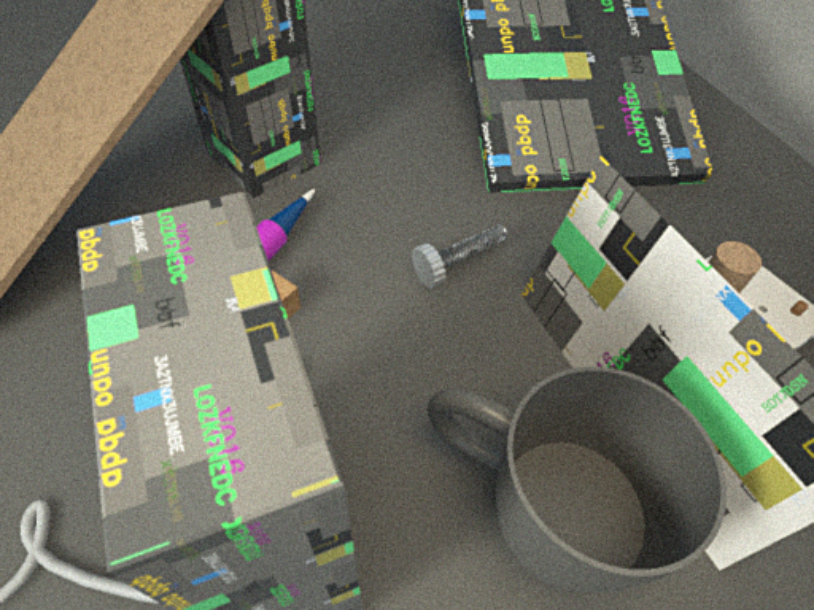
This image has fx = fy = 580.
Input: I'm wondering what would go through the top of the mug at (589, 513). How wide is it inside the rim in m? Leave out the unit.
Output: 0.07
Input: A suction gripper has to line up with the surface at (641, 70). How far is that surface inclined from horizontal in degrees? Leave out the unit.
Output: 17
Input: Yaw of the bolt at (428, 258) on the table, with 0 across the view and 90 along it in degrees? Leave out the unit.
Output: 32
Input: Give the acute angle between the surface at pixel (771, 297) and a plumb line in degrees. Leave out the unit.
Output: 90
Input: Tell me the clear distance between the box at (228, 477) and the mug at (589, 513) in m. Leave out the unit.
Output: 0.05
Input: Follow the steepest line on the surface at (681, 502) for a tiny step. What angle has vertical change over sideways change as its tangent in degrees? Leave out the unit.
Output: 85
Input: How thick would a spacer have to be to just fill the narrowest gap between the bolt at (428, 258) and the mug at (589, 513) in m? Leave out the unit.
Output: 0.08
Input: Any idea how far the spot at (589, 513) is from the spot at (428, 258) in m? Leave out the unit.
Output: 0.15
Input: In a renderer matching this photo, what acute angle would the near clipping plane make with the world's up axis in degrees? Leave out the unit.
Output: 53
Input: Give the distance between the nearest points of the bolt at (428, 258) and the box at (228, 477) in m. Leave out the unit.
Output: 0.10
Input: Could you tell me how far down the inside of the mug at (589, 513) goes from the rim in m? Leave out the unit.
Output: 0.06
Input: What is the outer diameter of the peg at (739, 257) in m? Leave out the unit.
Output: 0.02
